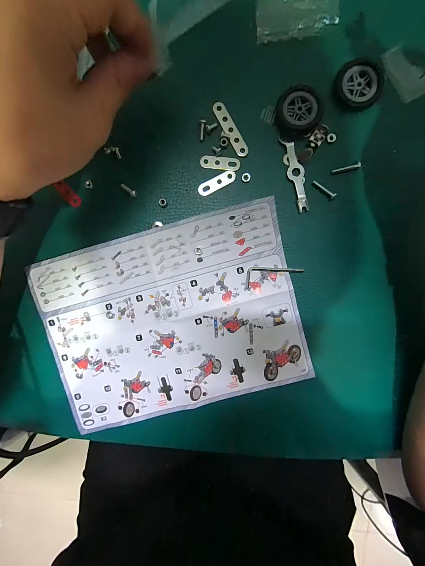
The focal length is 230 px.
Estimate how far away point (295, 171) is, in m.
0.196
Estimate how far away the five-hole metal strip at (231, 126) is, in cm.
19.8
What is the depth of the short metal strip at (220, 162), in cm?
20.2
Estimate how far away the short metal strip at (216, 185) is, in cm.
20.3
